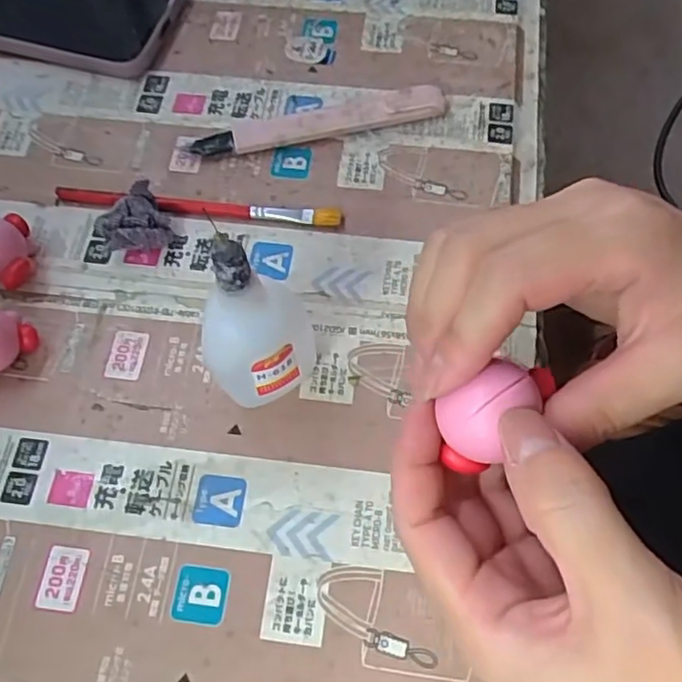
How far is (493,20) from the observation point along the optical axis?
36.7 centimetres

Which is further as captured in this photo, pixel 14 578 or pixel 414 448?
pixel 14 578

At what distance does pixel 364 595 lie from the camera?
24.3 cm

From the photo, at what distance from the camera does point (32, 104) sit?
0.358 m

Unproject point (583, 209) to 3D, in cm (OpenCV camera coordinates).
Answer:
(6.5, -3.5, 16.9)

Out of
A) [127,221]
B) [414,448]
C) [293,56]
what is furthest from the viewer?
[293,56]

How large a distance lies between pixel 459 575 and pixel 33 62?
371mm

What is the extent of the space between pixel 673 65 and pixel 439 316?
143.0 cm

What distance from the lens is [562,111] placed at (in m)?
1.244

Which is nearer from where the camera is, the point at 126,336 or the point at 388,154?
the point at 126,336

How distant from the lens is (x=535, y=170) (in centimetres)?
33.0

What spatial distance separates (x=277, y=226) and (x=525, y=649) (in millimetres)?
222

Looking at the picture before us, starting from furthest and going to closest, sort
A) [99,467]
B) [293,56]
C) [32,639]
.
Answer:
[293,56] → [99,467] → [32,639]

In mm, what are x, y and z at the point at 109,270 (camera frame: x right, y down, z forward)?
(-113, -34, 309)

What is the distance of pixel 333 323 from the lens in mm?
291

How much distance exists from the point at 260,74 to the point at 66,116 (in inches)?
4.35

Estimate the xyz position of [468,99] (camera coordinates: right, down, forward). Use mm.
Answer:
(69, -131, 343)

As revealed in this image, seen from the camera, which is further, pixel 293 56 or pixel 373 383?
pixel 293 56

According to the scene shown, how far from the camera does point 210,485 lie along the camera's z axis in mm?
262

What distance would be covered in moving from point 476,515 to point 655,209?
9.8 cm

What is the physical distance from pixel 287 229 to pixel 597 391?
18.6cm

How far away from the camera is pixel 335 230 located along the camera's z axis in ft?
1.021

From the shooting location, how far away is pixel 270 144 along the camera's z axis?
13.03 inches
